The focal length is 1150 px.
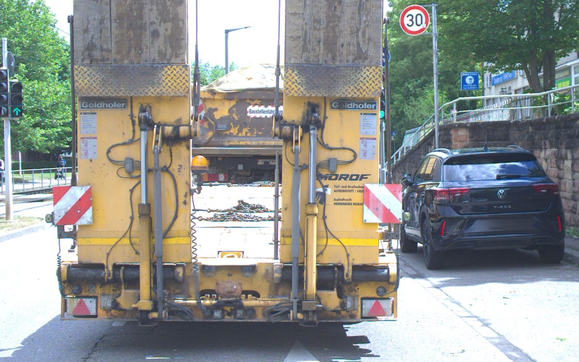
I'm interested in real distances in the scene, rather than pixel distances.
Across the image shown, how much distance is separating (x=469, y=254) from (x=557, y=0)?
10.6 meters

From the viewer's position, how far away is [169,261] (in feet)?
27.3

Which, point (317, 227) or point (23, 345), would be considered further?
point (23, 345)

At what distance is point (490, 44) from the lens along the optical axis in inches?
1006

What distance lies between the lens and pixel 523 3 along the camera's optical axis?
27.5m

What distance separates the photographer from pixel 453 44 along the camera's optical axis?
2614 cm

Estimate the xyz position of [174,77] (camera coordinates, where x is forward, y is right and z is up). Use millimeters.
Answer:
(8265, -833, 744)

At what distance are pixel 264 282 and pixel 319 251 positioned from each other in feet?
1.71

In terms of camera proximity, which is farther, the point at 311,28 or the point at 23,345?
the point at 23,345

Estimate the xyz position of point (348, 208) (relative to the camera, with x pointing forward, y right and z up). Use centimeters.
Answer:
(871, 45, -21)

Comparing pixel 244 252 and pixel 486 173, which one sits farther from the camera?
pixel 486 173

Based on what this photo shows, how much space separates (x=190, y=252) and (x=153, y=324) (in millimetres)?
593

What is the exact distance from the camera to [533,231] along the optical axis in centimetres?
1427

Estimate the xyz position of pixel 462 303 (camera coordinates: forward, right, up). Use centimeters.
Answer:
(1182, 178, -125)

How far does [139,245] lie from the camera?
8.55m

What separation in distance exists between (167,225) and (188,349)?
3.90 feet

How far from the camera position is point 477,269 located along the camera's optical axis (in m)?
15.0

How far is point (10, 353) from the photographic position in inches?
339

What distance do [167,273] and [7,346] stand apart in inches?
68.8

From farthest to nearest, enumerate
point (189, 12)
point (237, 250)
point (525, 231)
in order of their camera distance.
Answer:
1. point (525, 231)
2. point (237, 250)
3. point (189, 12)

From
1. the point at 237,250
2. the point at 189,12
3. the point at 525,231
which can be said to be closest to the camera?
the point at 189,12

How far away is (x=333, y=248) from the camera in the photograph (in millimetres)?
8430

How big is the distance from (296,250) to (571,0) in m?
18.3
